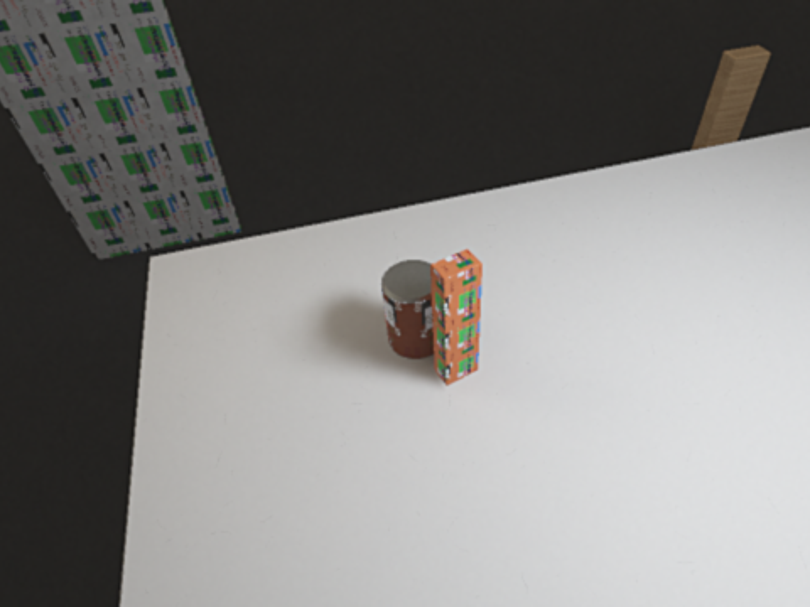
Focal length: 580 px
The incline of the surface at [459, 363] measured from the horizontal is 90 deg.
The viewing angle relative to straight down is 44 deg.
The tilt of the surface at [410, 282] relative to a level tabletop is 0 deg.
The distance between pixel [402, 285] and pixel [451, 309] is 8cm.
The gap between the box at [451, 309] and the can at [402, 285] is 2cm.
